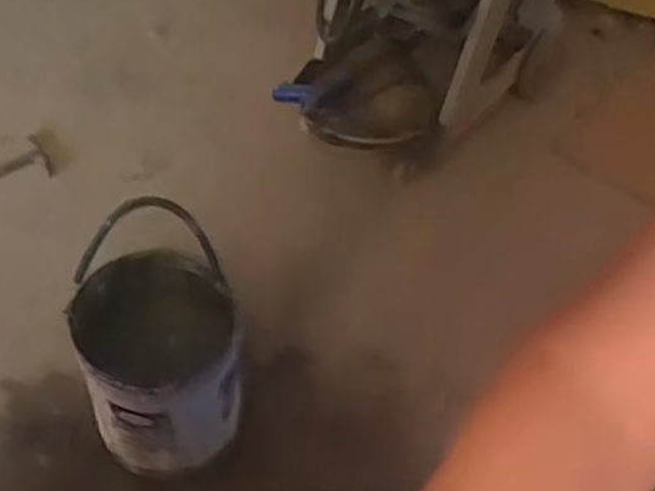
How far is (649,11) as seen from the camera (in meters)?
2.266

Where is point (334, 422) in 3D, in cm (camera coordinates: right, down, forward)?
(1.3, 33.3, 155.7)

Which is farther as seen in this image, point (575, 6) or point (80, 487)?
point (575, 6)

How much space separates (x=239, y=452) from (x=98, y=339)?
38.3 centimetres

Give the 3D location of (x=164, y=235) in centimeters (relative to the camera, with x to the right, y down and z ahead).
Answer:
(-26.8, -1.6, 135.7)

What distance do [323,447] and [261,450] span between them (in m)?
0.114

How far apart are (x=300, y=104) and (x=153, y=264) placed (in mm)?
772

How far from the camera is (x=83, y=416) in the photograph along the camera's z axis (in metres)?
1.559

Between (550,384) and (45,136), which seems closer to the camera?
(550,384)

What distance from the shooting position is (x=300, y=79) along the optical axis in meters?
2.085

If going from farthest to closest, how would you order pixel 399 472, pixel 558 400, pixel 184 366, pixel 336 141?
pixel 336 141, pixel 399 472, pixel 184 366, pixel 558 400

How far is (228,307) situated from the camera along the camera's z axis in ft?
4.609

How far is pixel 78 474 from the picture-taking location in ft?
4.857

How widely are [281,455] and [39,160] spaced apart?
93.6 cm

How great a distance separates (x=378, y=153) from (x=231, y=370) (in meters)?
0.775

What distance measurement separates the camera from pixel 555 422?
35.2cm

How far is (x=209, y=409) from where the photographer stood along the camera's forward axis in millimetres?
1377

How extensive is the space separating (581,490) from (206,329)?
1.077 metres

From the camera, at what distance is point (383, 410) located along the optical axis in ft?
5.117

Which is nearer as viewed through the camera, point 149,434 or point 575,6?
point 149,434

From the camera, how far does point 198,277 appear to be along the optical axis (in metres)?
1.401

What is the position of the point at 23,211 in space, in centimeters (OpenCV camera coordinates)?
(-67.5, -7.5, 182.8)

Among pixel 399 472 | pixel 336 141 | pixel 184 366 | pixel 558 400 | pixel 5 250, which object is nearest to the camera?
pixel 558 400
